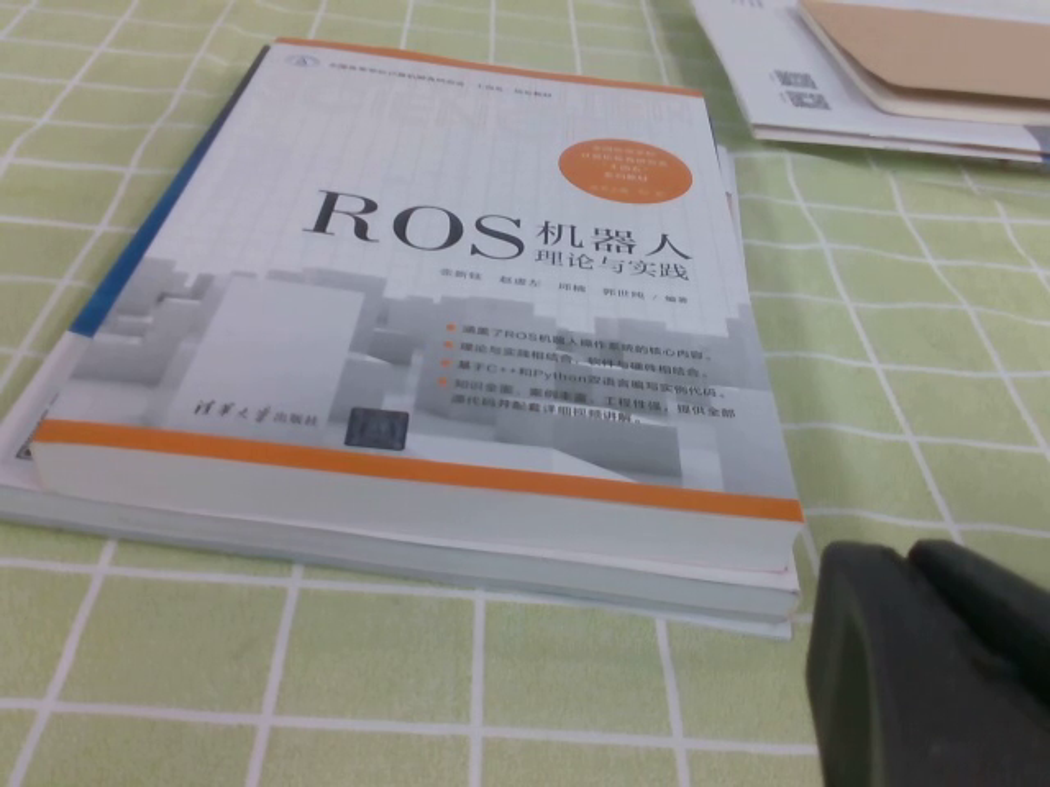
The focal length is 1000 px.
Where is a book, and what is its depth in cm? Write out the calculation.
Location: (476, 297)
Opposite edges: (110, 269), (765, 368)
Size in pixels = sqrt((765 - 110)^2 + (368 - 269)^2) = 662 px
Real size: about 20.1 cm
Distance = focal length * real size / size in pixels = 1000 * 20.1 / 662 = 30.4 cm
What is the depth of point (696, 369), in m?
0.280
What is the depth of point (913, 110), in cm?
45.3
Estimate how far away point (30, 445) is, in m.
0.273
